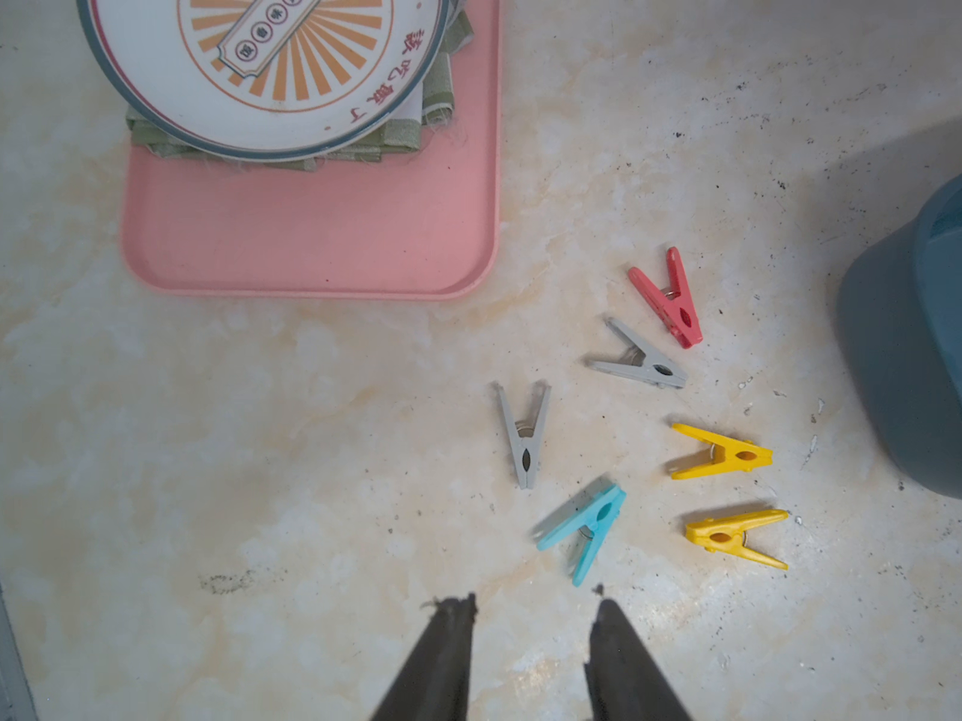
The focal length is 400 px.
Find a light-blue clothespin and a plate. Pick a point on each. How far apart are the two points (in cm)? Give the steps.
Light-blue clothespin: pixel (597, 514), depth ≈ 22.6 cm
Plate: pixel (264, 79), depth ≈ 23.5 cm
Offset in the image plane ≈ 30.3 cm
Depth offset = 23.5 - 22.6 = 0.9 cm
Distance = √(offset in the image plane² + depth offset²) = √(30.3² + 0.9²) = 30.3 cm
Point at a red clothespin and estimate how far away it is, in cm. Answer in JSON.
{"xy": [673, 306], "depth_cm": 23.2}
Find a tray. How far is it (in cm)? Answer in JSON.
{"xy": [389, 229], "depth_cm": 24.4}
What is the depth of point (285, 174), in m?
0.246
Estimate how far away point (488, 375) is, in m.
0.238
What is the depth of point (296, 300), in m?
0.242
